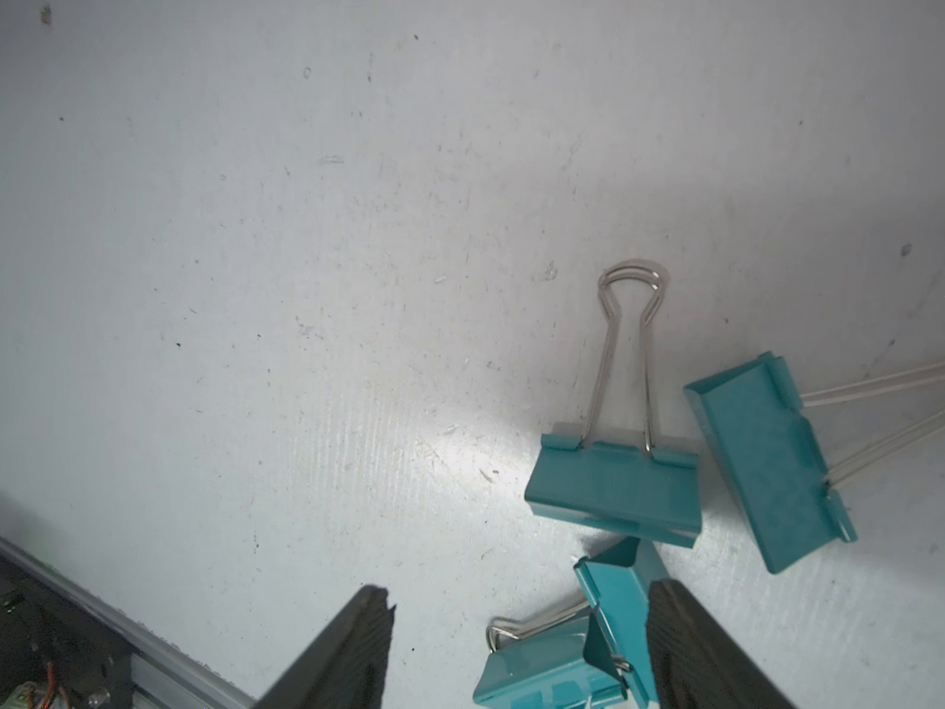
Q: Am I, at my fingertips, closer than 9 cm to the teal binder clip at (627, 491)?
A. No B. Yes
A: B.
